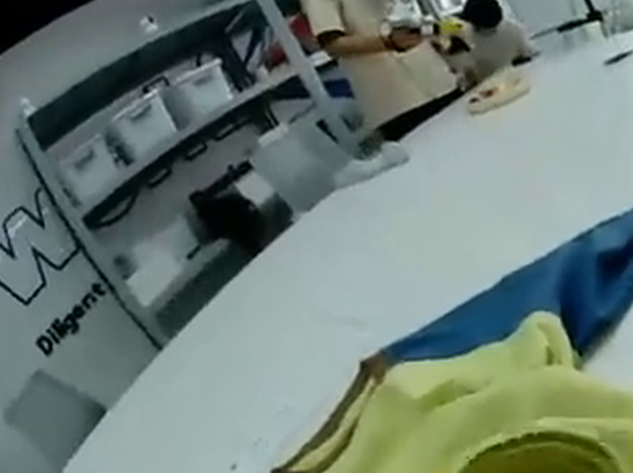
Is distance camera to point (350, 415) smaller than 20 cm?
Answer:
no
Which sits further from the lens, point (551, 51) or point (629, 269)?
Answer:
point (551, 51)
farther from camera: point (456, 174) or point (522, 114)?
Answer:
point (522, 114)
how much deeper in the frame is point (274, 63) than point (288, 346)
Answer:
218.8 cm
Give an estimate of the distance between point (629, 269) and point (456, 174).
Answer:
45.7 cm
